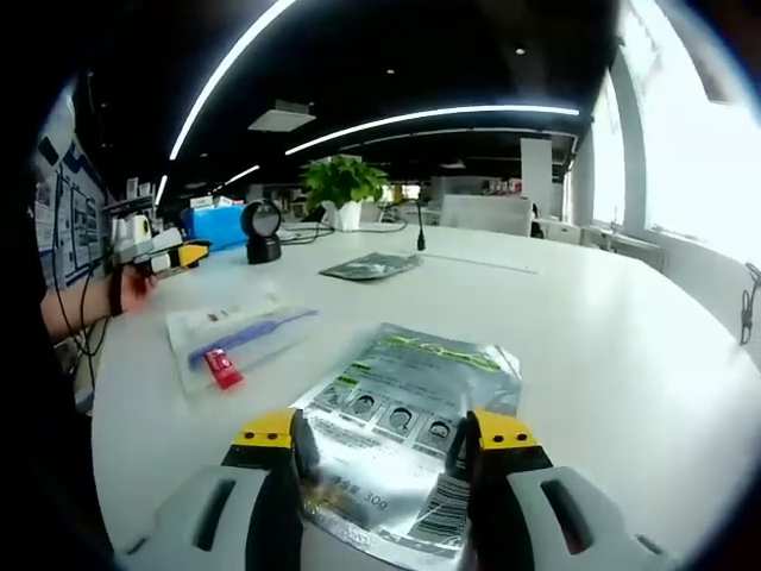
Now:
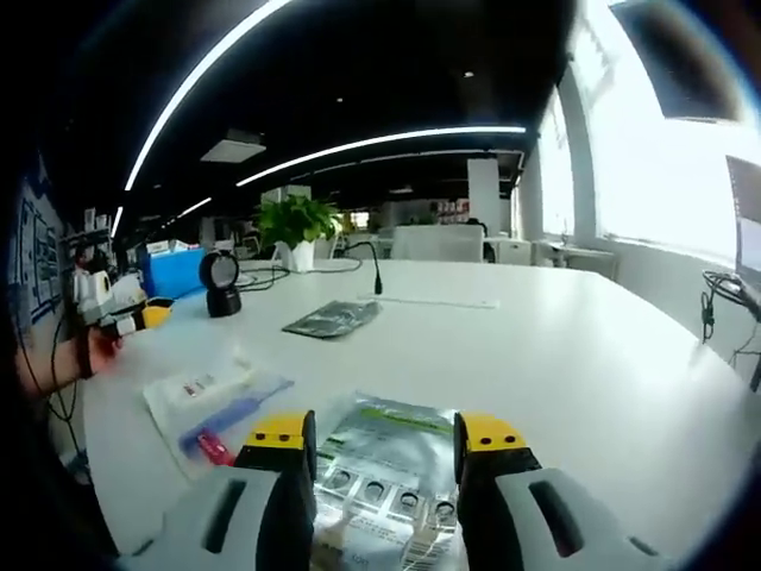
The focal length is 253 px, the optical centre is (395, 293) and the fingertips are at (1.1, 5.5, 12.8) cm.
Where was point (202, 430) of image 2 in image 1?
[213, 347]
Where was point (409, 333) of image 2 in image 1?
[447, 283]
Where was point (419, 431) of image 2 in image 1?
[453, 362]
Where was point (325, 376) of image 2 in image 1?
[355, 310]
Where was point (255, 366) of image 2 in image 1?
[285, 300]
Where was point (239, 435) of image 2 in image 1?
[251, 354]
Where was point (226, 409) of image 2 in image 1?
[243, 330]
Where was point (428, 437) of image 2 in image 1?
[463, 368]
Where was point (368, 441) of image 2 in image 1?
[396, 368]
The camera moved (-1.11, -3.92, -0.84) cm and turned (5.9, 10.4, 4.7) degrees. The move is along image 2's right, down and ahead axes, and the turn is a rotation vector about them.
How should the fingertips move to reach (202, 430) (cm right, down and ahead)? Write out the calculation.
Same point in image 1: (213, 347)
Lens distortion: too large to triangulate
Estimated depth ~ 13.3 cm
Right of the camera ~ -15.2 cm
Down from the camera ~ 10.7 cm
From the fingertips = (right, down, depth) - fingertips = (-15.2, 10.7, 13.3) - (1.1, 5.5, 12.8) = (-16.3, 5.2, 0.5) cm
Between the fingers? no
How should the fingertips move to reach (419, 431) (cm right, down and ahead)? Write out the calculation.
Same point in image 1: (453, 362)
Lens distortion: too large to triangulate
Estimated depth ~ 16.8 cm
Right of the camera ~ 1.8 cm
Down from the camera ~ 10.2 cm
From the fingertips = (right, down, depth) - fingertips = (1.8, 10.2, 16.8) - (1.1, 5.5, 12.8) = (0.7, 4.7, 4.0) cm
Between the fingers? no
